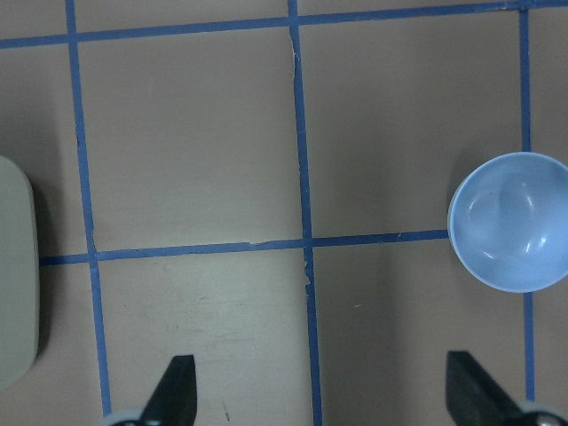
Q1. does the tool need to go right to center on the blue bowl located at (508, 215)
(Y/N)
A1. Y

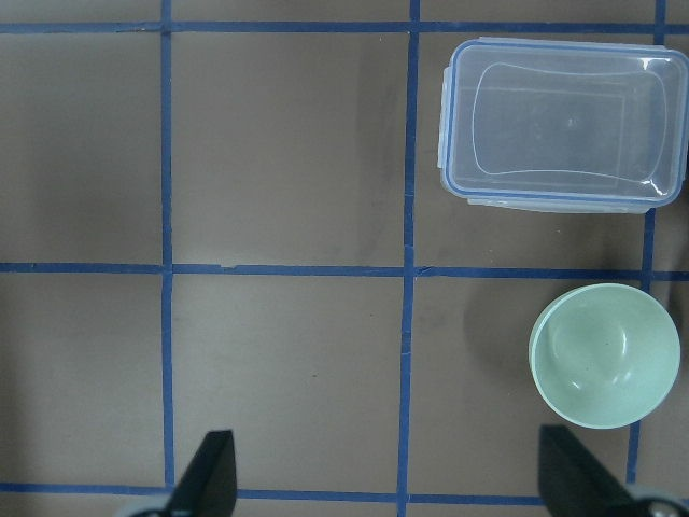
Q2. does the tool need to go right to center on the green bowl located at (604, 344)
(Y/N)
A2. Y

